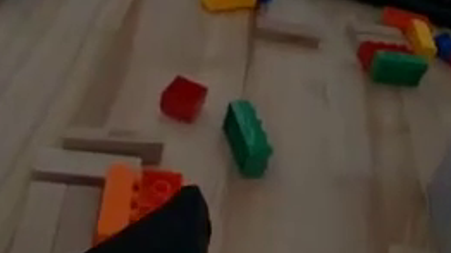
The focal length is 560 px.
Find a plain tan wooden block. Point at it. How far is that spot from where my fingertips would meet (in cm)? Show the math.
Where the fingertips would meet: at (346, 219), depth ≈ 11.0 cm
Plain tan wooden block: at (81, 140), depth ≈ 42.4 cm
Ahead = object depth - fingertip depth = 42.4 - 11.0 = 31.4 cm
Right of the fingertips ≈ -17.2 cm
Down from the fingertips ≈ -0.5 cm
Total distance = √(ahead² + right² + down²) = √(31.4² + (-17.2)² + (-0.5)²) = 35.8 cm
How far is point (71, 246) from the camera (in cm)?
36.5
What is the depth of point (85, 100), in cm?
49.1
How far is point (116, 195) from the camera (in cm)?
38.6
